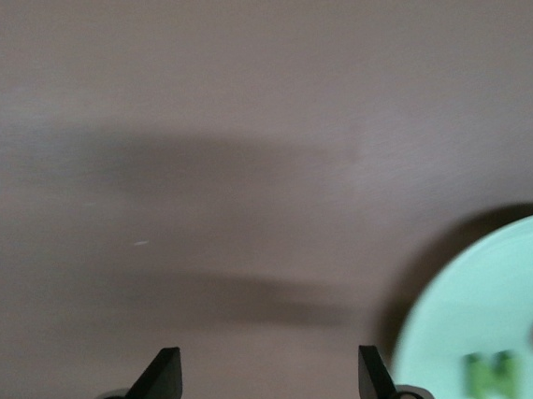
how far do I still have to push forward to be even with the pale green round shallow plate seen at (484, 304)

Around 56 mm

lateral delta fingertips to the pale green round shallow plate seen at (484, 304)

129 mm right

